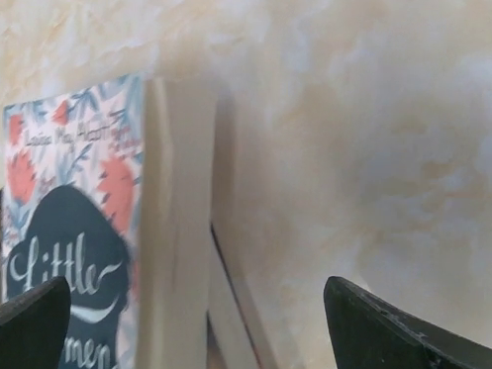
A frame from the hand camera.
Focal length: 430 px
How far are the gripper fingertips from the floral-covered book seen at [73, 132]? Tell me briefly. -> The floral-covered book seen at [73, 132] is located 8.7 cm from the end effector's fingertips.
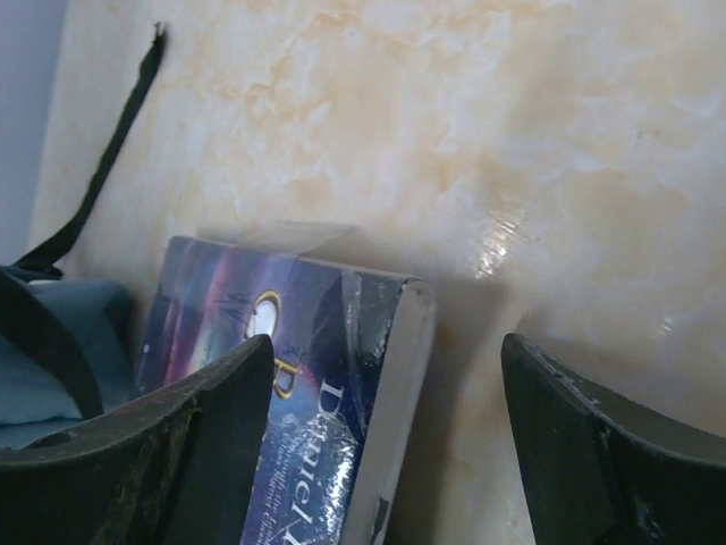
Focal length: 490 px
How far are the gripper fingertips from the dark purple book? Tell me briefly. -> The dark purple book is located 1.5 cm from the end effector's fingertips.
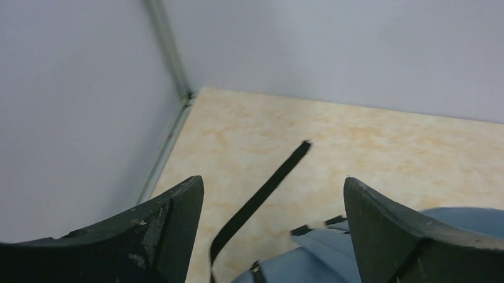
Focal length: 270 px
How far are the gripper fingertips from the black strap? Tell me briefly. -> The black strap is located 40.6 cm from the end effector's fingertips.
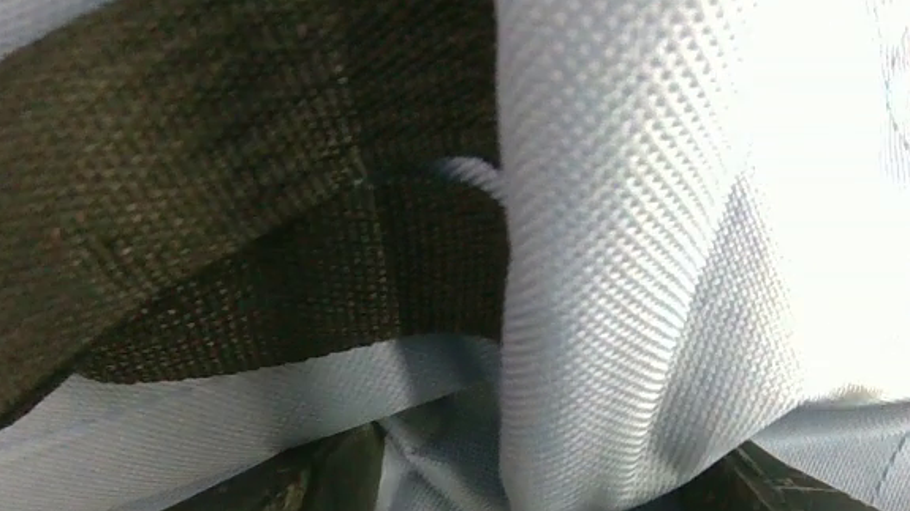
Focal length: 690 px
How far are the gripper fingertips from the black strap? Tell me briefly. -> The black strap is located 8.8 cm from the end effector's fingertips.
